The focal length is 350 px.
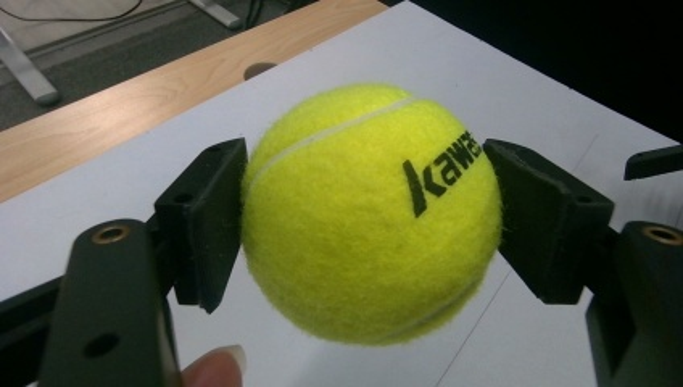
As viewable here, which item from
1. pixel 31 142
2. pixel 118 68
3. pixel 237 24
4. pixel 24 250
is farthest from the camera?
pixel 237 24

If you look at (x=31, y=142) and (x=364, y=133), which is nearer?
(x=364, y=133)

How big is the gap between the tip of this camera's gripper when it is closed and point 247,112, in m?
0.256

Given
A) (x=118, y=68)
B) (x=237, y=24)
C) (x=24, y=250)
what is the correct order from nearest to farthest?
1. (x=24, y=250)
2. (x=118, y=68)
3. (x=237, y=24)

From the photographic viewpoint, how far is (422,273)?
7.8 centimetres

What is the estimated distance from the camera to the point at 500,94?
1.309ft

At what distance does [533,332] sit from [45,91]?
1.575m

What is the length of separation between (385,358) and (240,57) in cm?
36.6

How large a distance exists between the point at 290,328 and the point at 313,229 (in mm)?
164

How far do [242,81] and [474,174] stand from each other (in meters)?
0.361

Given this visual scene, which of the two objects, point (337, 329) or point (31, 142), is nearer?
point (337, 329)

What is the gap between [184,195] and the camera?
80 millimetres

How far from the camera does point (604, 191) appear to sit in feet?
1.080

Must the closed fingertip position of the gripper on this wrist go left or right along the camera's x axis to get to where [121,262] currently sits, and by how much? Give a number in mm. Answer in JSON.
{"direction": "left", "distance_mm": 46}

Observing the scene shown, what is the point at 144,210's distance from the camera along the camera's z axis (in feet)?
0.853

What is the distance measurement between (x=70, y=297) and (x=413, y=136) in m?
0.073

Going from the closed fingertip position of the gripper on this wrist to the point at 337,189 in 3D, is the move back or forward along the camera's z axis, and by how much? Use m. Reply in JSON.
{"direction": "back", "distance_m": 0.030}

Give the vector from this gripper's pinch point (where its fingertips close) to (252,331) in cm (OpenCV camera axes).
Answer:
(-6.1, 9.0, 11.0)

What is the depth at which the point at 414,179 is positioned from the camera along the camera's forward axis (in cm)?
7.9

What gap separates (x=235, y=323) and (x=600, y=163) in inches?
14.58

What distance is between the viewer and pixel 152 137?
30.2cm

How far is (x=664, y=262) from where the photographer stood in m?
0.063

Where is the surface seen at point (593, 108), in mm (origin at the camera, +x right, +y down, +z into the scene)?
(293, -99, 403)

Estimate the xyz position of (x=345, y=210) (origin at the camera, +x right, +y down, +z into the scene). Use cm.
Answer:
(0.1, 0.4, 7.7)

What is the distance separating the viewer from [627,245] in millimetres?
70

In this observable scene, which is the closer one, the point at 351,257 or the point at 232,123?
the point at 351,257

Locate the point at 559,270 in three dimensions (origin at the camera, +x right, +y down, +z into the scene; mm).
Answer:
(52, 18, 82)
